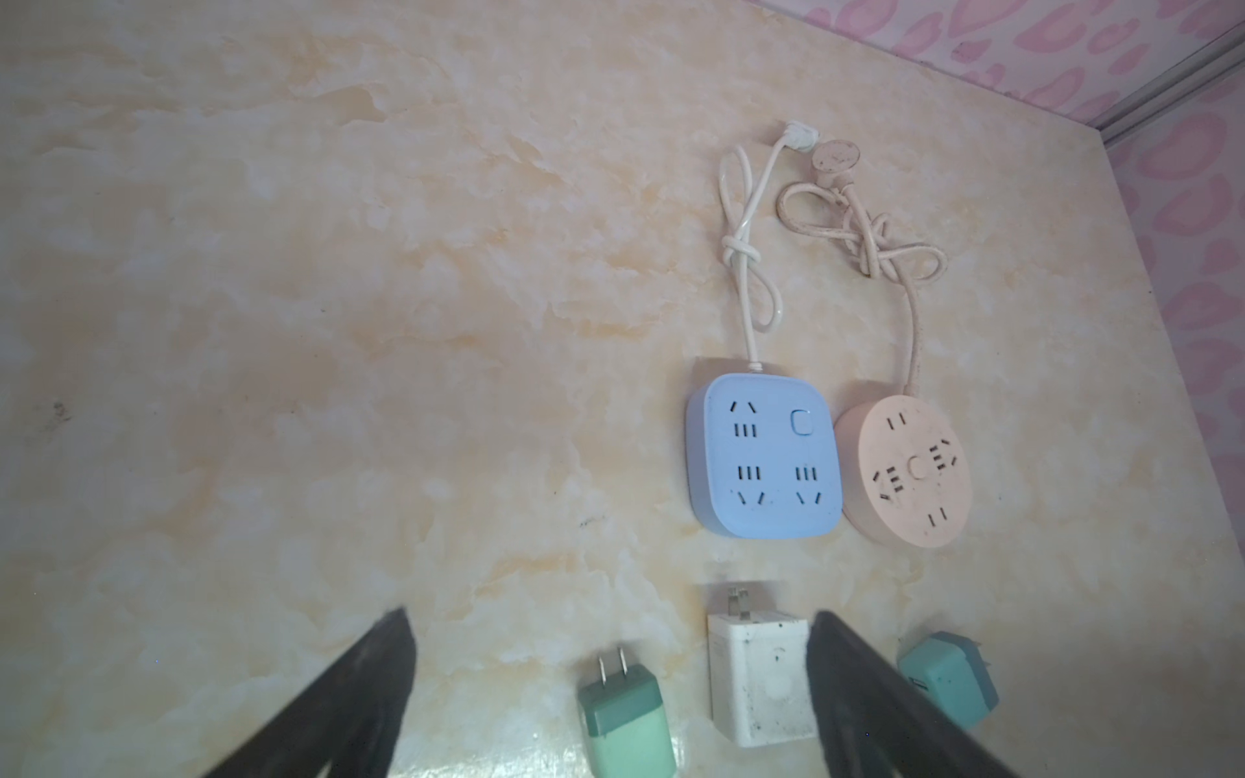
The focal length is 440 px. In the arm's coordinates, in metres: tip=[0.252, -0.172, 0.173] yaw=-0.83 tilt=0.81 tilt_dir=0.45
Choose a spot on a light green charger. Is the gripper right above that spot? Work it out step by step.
Light green charger: at (620, 703)
Spot straight below the gripper: (516, 574)
Error right in the image: about 0.053 m
Error up in the image: about -0.058 m
Image right, in the arm's axes = (cos(yaw), sin(yaw)) = (cos(-0.83), sin(-0.83)) = (0.675, -0.738)
Image up, in the arm's axes = (-sin(yaw), cos(yaw)) = (0.738, 0.675)
Move = error right * image right + error up * image up = 0.053 * (0.675, -0.738) + (-0.058) * (0.738, 0.675) = (-0.007, -0.078) m
Goal = tip + move = (0.252, -0.172) + (-0.007, -0.078) = (0.245, -0.250) m
Distance to move = sqrt((-0.007)^2 + (-0.078)^2) = 0.078 m
Lined up (within 0.02 m)? 0.078 >= 0.02, so no
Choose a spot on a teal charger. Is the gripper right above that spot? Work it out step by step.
Teal charger: at (944, 666)
Spot straight below the gripper: (516, 574)
Error right in the image: about 0.272 m
Error up in the image: about -0.059 m
Image right, in the arm's axes = (cos(yaw), sin(yaw)) = (cos(-0.83), sin(-0.83)) = (0.675, -0.738)
Image up, in the arm's axes = (-sin(yaw), cos(yaw)) = (0.738, 0.675)
Move = error right * image right + error up * image up = 0.272 * (0.675, -0.738) + (-0.059) * (0.738, 0.675) = (0.140, -0.241) m
Goal = tip + move = (0.252, -0.172) + (0.140, -0.241) = (0.392, -0.413) m
Distance to move = sqrt(0.140^2 + (-0.241)^2) = 0.279 m
Lined up (within 0.02 m)? 0.279 >= 0.02, so no
